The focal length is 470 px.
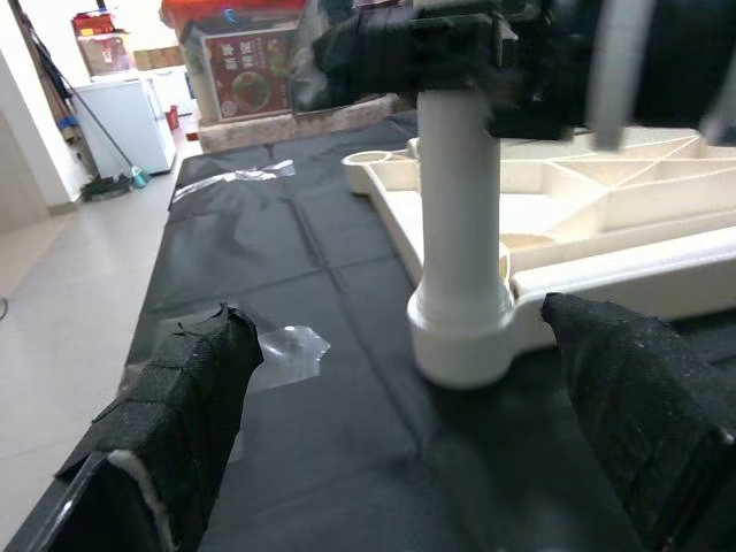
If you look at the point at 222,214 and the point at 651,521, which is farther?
the point at 222,214

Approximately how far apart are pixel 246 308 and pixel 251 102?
942 mm

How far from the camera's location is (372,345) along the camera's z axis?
11.22 inches

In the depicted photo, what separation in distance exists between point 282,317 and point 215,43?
981 mm

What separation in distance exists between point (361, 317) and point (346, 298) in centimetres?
2.9

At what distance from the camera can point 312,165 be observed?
0.67 metres

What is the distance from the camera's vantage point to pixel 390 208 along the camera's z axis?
40.3 cm

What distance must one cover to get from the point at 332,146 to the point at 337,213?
30.4 centimetres

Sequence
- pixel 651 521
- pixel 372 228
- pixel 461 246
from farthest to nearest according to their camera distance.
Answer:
pixel 372 228
pixel 461 246
pixel 651 521

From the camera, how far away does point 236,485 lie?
0.20 meters

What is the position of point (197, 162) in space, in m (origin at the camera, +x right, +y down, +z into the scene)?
(-0.290, -0.190, 0.791)

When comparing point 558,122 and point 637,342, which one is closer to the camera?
point 637,342

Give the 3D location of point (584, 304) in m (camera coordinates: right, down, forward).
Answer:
(0.045, 0.006, 0.097)

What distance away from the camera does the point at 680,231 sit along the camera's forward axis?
283 millimetres

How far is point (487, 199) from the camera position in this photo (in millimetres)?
198

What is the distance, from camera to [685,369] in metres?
0.07

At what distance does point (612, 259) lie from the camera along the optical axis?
26.0 centimetres

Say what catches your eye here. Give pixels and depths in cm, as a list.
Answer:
- socket [460, 335]: 22.4 cm
